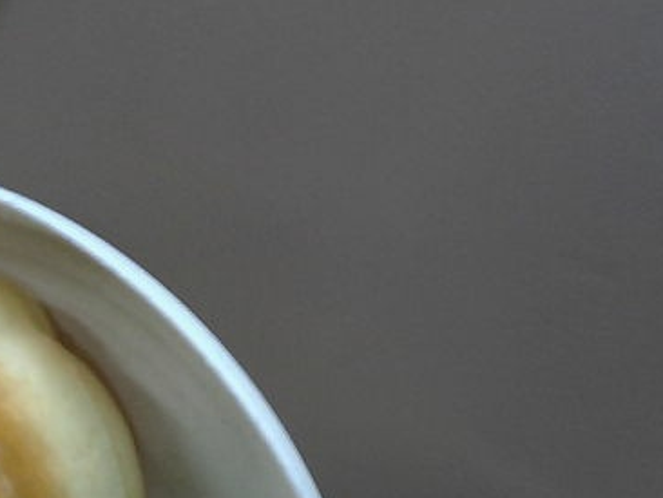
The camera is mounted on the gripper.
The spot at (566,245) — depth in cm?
26.6 cm.
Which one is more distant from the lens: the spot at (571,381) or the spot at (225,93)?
The spot at (225,93).
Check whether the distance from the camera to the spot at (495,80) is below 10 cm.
No.
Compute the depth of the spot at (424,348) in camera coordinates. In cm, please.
28.1 cm.
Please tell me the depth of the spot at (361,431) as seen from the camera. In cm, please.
28.9 cm.
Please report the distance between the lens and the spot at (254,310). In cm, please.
30.3 cm.
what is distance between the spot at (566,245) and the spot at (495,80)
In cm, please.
5.8 cm.
